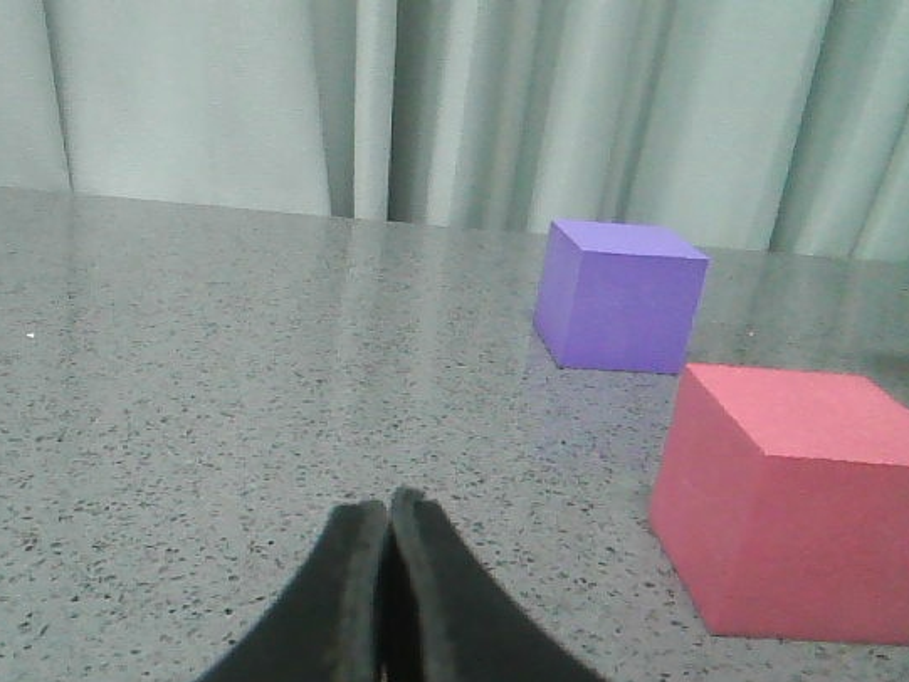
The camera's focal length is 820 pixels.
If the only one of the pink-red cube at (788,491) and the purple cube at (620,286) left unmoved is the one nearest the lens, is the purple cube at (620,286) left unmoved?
no
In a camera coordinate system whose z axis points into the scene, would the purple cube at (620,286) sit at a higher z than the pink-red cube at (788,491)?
yes
